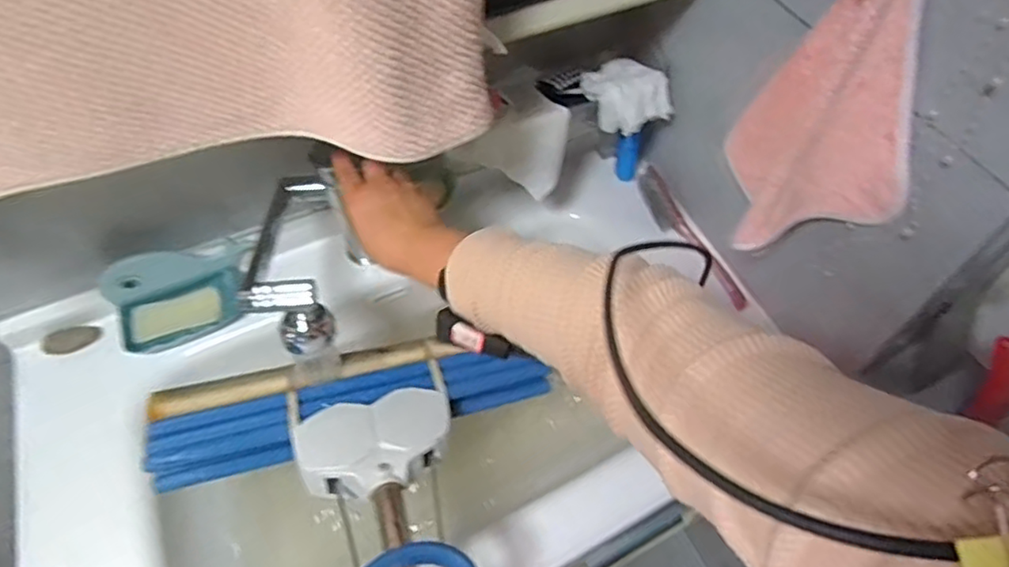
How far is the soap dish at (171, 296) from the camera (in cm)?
72.7
